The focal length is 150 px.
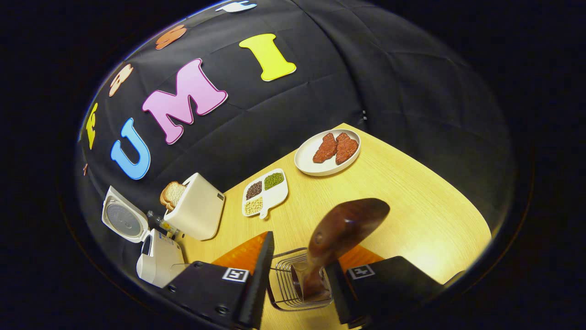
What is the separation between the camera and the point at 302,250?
23.2 centimetres

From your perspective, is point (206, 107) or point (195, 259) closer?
point (195, 259)

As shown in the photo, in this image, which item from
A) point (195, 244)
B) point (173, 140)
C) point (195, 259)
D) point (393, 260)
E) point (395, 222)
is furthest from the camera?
point (173, 140)

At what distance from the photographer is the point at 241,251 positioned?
0.305 feet

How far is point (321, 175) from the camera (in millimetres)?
357

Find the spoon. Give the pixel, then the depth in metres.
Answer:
[341, 234], 0.057 metres

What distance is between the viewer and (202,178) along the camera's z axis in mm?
445

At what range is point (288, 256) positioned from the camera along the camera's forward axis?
23.2 centimetres

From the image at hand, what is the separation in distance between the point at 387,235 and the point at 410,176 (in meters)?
0.147

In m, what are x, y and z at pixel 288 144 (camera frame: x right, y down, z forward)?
(-0.027, -0.126, 0.661)

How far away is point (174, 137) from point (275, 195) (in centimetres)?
52.7

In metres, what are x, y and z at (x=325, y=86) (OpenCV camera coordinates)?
(0.146, -0.438, 0.572)

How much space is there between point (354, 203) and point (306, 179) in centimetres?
32.4

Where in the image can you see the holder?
[285,283]

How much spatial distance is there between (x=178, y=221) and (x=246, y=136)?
0.454m

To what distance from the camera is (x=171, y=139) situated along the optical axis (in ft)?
1.488

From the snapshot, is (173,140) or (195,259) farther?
(173,140)

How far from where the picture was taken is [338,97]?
0.619m

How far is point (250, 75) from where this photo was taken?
46.1 cm
